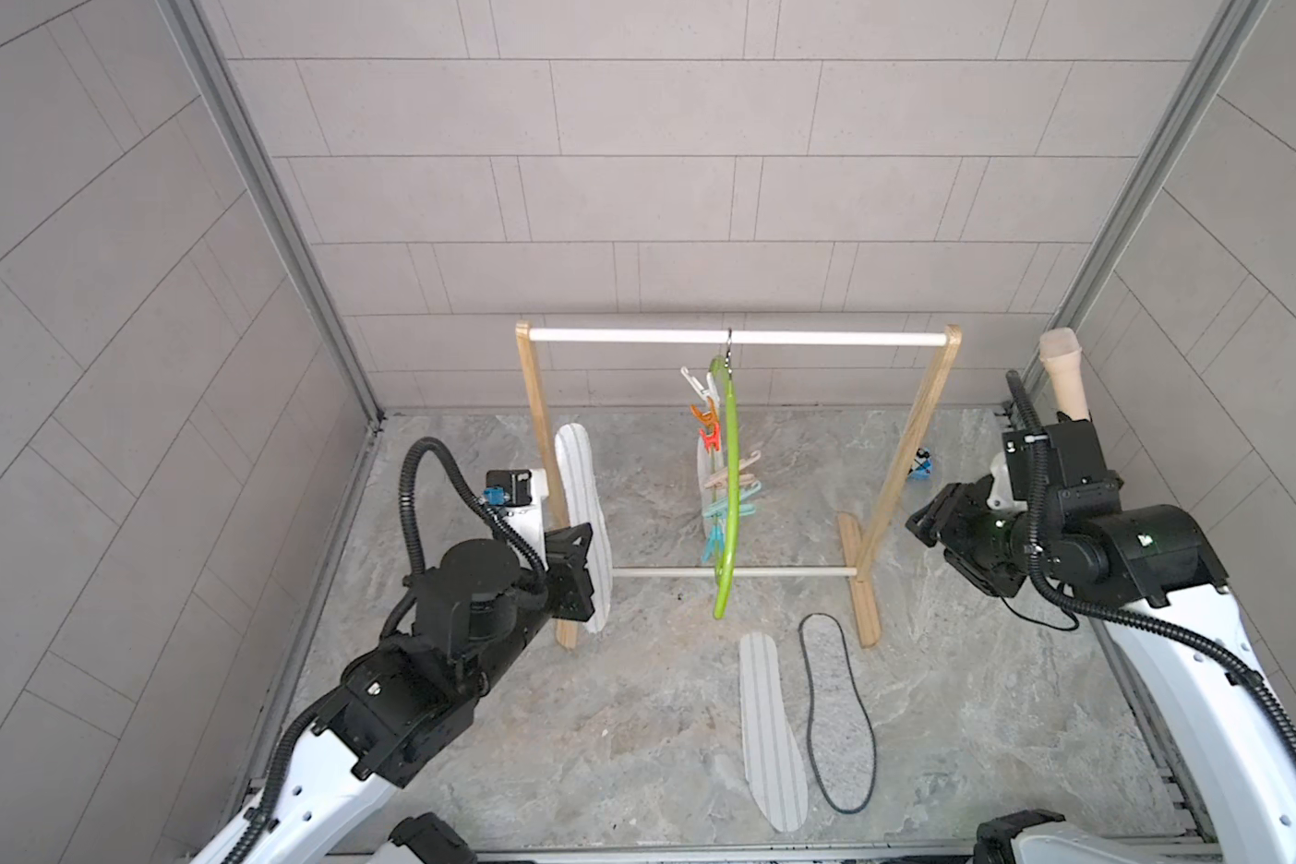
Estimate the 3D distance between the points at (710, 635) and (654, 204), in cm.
61.3
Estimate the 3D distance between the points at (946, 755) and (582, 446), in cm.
60.0
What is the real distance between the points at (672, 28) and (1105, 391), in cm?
80.4
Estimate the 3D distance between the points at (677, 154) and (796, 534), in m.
0.578
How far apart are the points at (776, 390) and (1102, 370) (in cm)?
50.9
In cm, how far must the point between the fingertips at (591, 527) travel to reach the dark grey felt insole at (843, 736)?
44.0
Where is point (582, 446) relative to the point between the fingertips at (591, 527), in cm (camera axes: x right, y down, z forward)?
-0.6, -8.1, -2.1
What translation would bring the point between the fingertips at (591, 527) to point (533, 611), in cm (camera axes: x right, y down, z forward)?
-3.4, 5.8, -12.0
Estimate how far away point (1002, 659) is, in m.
0.927
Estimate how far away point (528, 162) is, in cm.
92.4
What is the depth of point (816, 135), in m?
0.895
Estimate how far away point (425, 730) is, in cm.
46.5
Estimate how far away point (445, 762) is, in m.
0.833
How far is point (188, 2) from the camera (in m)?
0.762
